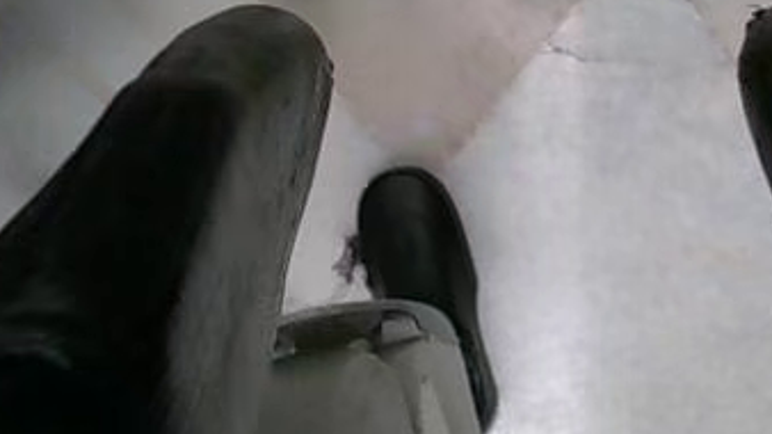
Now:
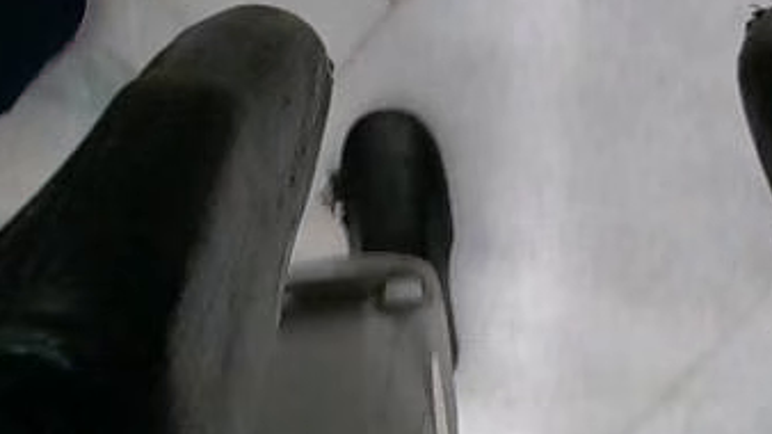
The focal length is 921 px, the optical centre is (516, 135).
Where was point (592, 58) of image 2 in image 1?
[616, 231]
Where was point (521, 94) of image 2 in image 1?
[549, 270]
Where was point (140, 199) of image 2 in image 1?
on the gripper
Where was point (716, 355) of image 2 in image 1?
out of view
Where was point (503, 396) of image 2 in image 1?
out of view
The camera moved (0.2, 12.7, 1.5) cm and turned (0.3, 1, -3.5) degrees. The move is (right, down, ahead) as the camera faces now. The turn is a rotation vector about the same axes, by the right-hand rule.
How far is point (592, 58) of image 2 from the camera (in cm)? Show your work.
Match in image 1: (616, 231)
Lens distortion: small
Without the rotation = (616, 231) rotated by (-0.3, -1, 3.5) degrees = (594, 241)
Disparity in y = 241 - 58 = 183 px
Pixels from centre = 241 - 135 = 106 px
Depth = (focal length * move down - pixels from centre * move ahead) / disparity = (921 * 12.7 - 106 * 1.5) / 183 = (11696.7 - 159) / 183 = 11537.7 / 183 = 63.0 cm
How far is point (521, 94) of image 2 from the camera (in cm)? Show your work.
Match in image 1: (549, 270)
Lens distortion: small
Without the rotation = (549, 270) rotated by (-0.3, -1, 3.5) degrees = (524, 276)
Disparity in y = 276 - 94 = 182 px
Pixels from centre = 276 - 135 = 141 px
Depth = (focal length * move down - pixels from centre * move ahead) / disparity = (921 * 12.7 - 141 * 1.5) / 182 = (11696.7 - 211.5) / 182 = 11485.2 / 182 = 63.1 cm
